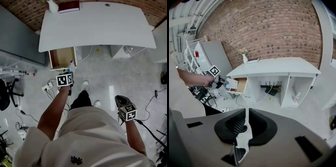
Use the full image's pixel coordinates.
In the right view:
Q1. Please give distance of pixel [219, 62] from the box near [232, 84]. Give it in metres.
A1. 0.884 metres.

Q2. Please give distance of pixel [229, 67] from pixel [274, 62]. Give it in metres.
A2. 1.111 metres.

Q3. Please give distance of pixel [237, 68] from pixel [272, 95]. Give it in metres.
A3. 1.012 metres.

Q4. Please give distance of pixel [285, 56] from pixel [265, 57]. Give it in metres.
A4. 0.412 metres.

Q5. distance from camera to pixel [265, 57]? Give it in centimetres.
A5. 98.6 centimetres.

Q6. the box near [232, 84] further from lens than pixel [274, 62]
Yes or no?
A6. No.

